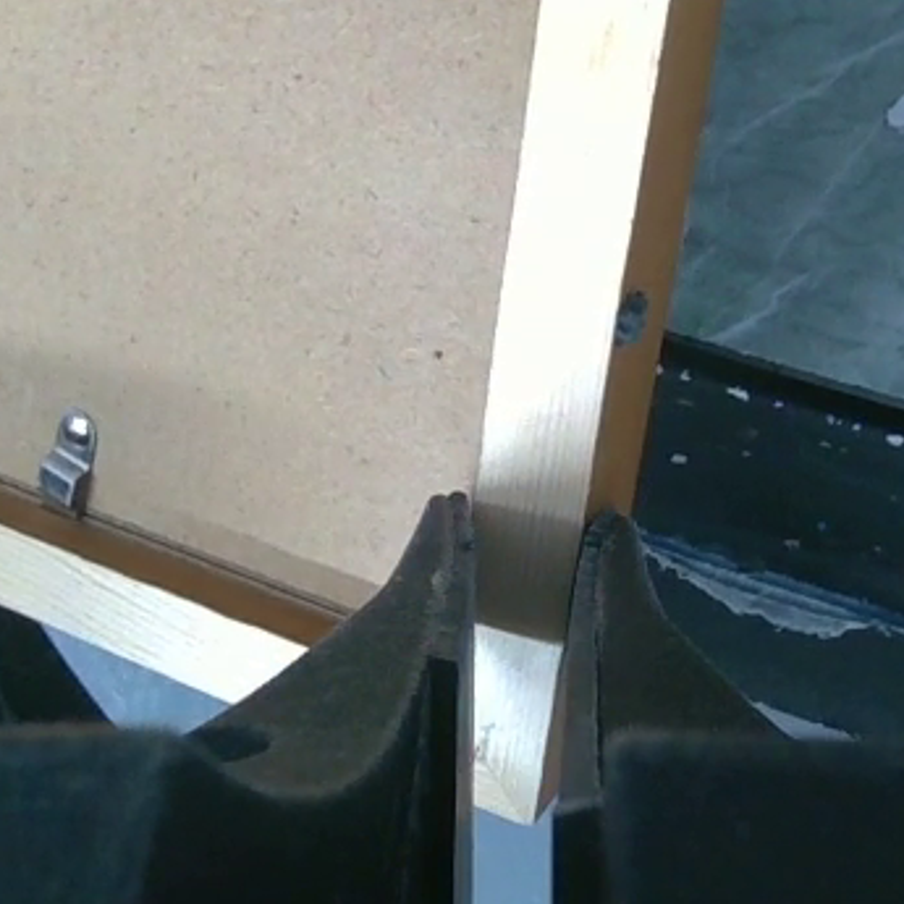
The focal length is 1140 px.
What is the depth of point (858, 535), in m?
0.306
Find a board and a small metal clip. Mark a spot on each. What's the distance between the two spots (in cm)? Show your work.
Board: at (119, 85), depth ≈ 16.7 cm
Small metal clip: at (66, 470), depth ≈ 18.2 cm
Difference across the image ≈ 6.0 cm
Depth difference = 18.2 - 16.7 = 1.5 cm
Straight-line distance = √(difference across the image² + depth difference²) = √(6.0² + 1.5²) = 6.2 cm
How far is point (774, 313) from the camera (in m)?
0.277
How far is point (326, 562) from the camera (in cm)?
17.1
